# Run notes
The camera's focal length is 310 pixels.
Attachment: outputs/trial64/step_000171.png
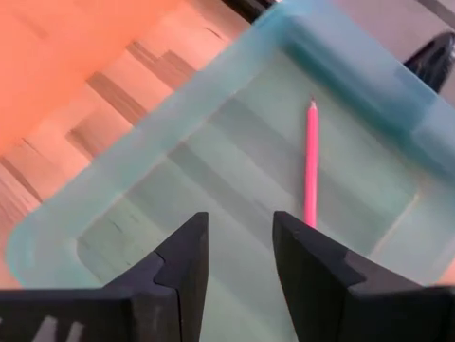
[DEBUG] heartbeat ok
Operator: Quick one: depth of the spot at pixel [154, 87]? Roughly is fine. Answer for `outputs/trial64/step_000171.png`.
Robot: About 10 inches.
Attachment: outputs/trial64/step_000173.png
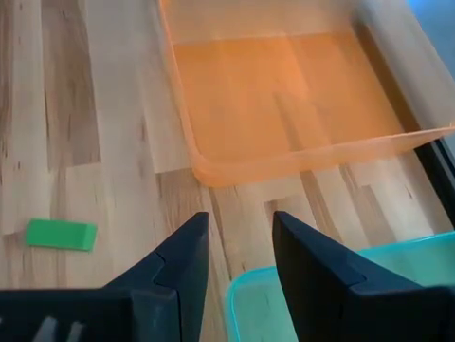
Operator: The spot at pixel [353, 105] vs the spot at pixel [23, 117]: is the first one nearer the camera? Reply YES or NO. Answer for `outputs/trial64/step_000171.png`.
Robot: NO.
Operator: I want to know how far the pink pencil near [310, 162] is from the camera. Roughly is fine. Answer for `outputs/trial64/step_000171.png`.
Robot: About 10 inches.
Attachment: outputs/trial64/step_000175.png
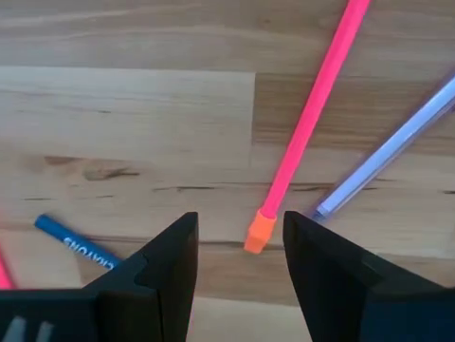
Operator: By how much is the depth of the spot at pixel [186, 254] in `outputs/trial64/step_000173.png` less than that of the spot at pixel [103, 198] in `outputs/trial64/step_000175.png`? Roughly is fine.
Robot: 4 inches.
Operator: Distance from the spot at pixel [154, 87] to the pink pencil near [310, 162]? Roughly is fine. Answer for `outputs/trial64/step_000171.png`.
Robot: About 6 inches.
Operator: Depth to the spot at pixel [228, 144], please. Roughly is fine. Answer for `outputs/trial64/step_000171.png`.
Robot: About 10 inches.
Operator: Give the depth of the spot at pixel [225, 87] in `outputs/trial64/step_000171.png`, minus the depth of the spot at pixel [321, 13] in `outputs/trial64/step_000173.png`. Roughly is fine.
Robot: -5 inches.
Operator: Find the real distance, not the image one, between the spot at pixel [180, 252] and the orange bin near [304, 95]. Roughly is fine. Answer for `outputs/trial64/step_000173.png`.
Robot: About 12 inches.
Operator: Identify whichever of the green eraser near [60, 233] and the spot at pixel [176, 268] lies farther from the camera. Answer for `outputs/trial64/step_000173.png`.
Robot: The green eraser near [60, 233].
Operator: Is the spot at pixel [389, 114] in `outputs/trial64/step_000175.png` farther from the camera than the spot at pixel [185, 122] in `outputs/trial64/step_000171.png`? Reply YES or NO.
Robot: NO.
